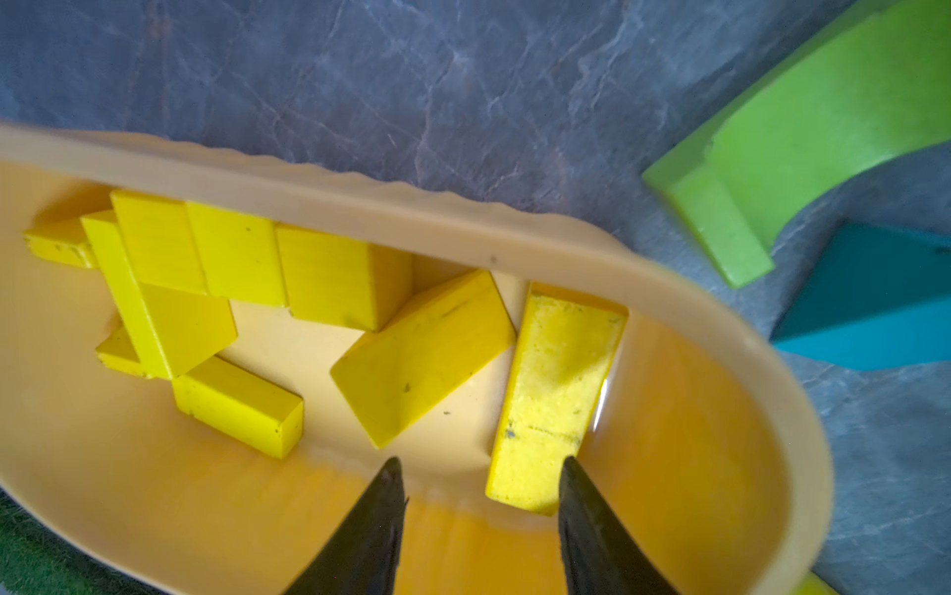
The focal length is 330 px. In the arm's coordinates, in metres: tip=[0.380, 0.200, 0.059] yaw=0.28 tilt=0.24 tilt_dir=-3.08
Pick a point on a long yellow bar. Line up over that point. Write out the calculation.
Long yellow bar: pixel (572, 325)
Going straight down, the gripper lands at: (497, 410)
Offset right in the picture ~ 0.022 m
Offset up in the picture ~ 0.036 m
Picture right, in the arm's axes = (cos(yaw), sin(yaw)) = (cos(0.28), sin(0.28)) = (0.961, 0.276)
Picture up, in the arm's axes = (-sin(yaw), cos(yaw)) = (-0.276, 0.961)
Move = offset right * picture right + offset up * picture up = 0.022 * (0.961, 0.276) + 0.036 * (-0.276, 0.961) = (0.011, 0.041) m
Target = tip + move = (0.380, 0.200) + (0.011, 0.041) = (0.391, 0.241) m
Distance to move = sqrt(0.011**2 + 0.041**2) = 0.042 m
Lined up before moving (within 0.02 m)? 0.042 >= 0.02, so no
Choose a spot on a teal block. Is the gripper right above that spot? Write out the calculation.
Teal block: pixel (867, 317)
Going straight down, the gripper lands at: (497, 410)
Offset right in the picture ~ 0.090 m
Offset up in the picture ~ 0.047 m
Picture right, in the arm's axes = (cos(yaw), sin(yaw)) = (cos(0.28), sin(0.28)) = (0.961, 0.276)
Picture up, in the arm's axes = (-sin(yaw), cos(yaw)) = (-0.276, 0.961)
Move = offset right * picture right + offset up * picture up = 0.090 * (0.961, 0.276) + 0.047 * (-0.276, 0.961) = (0.074, 0.070) m
Target = tip + move = (0.380, 0.200) + (0.074, 0.070) = (0.454, 0.270) m
Distance to move = sqrt(0.074**2 + 0.070**2) = 0.102 m
Lined up (within 0.02 m)? 0.102 >= 0.02, so no
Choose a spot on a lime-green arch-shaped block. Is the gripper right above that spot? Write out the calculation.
Lime-green arch-shaped block: pixel (850, 106)
Going straight down, the gripper lands at: (497, 410)
Offset right in the picture ~ 0.074 m
Offset up in the picture ~ 0.090 m
Picture right, in the arm's axes = (cos(yaw), sin(yaw)) = (cos(0.28), sin(0.28)) = (0.961, 0.276)
Picture up, in the arm's axes = (-sin(yaw), cos(yaw)) = (-0.276, 0.961)
Move = offset right * picture right + offset up * picture up = 0.074 * (0.961, 0.276) + 0.090 * (-0.276, 0.961) = (0.046, 0.107) m
Target = tip + move = (0.380, 0.200) + (0.046, 0.107) = (0.426, 0.307) m
Distance to move = sqrt(0.046**2 + 0.107**2) = 0.116 m
Lined up (within 0.02 m)? 0.116 >= 0.02, so no
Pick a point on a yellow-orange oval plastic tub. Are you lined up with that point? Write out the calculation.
Yellow-orange oval plastic tub: pixel (738, 536)
Going straight down, the gripper lands at: (497, 410)
Offset right in the picture ~ 0.056 m
Offset up in the picture ~ 0.016 m, after correcting for the viewing angle (in raw pixels, the point is below the landing spot)
Picture right, in the arm's axes = (cos(yaw), sin(yaw)) = (cos(0.28), sin(0.28)) = (0.961, 0.276)
Picture up, in the arm's axes = (-sin(yaw), cos(yaw)) = (-0.276, 0.961)
Move = offset right * picture right + offset up * picture up = 0.056 * (0.961, 0.276) + 0.016 * (-0.276, 0.961) = (0.049, 0.031) m
Target = tip + move = (0.380, 0.200) + (0.049, 0.031) = (0.429, 0.231) m
Distance to move = sqrt(0.049**2 + 0.031**2) = 0.058 m
Lined up (within 0.02 m)? 0.058 >= 0.02, so no
